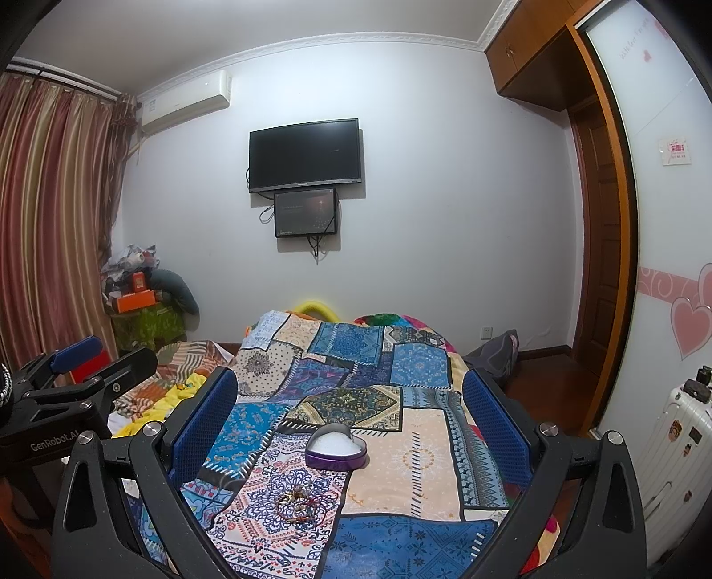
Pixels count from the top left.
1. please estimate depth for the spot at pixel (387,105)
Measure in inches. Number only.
59.9
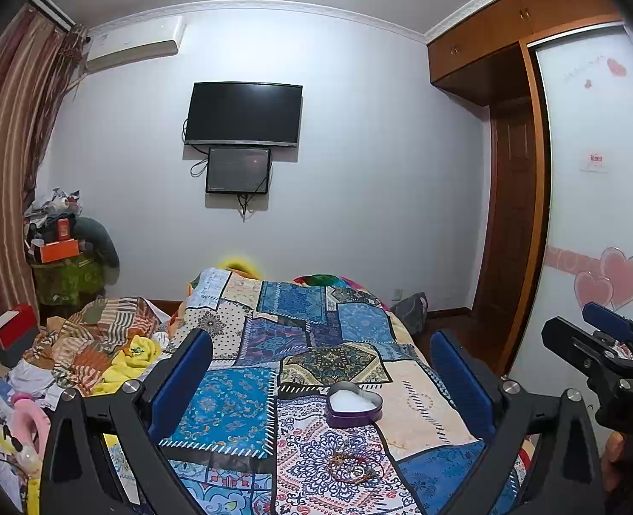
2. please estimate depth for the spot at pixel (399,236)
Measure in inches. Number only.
75.6
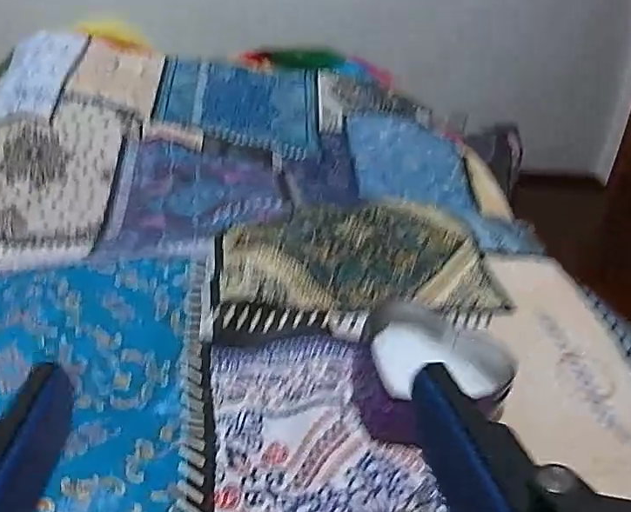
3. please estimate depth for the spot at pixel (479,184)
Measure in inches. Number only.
33.4
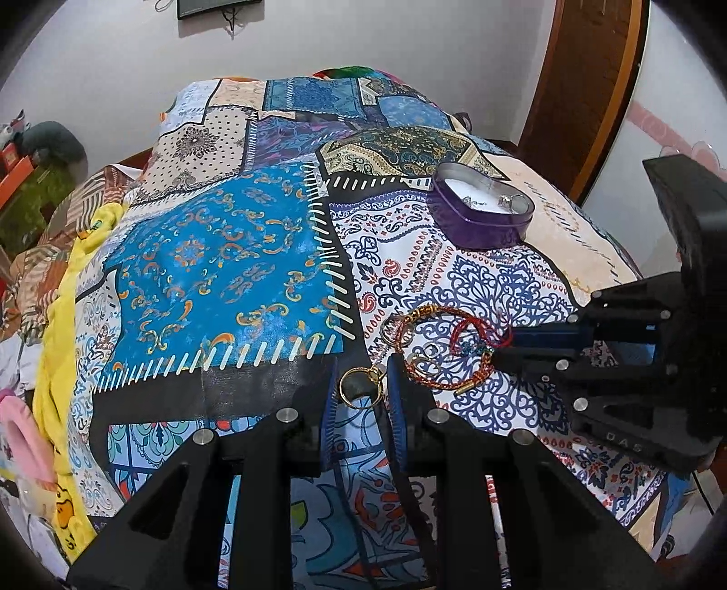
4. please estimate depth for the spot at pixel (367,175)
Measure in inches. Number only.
10.7
